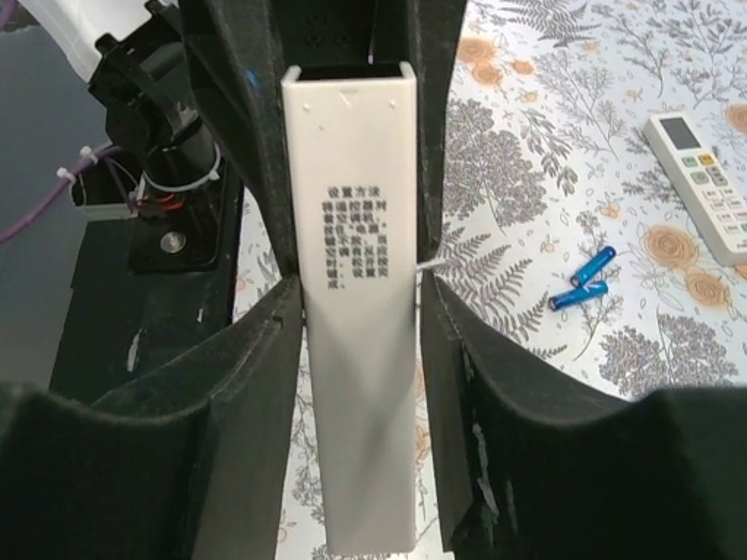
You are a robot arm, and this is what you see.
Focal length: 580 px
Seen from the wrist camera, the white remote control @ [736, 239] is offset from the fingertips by 273 millimeters right.
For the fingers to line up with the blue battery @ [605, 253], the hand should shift 179 millimeters right.
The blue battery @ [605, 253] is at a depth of 428 millimeters.
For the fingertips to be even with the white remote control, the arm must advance 177 millimeters.
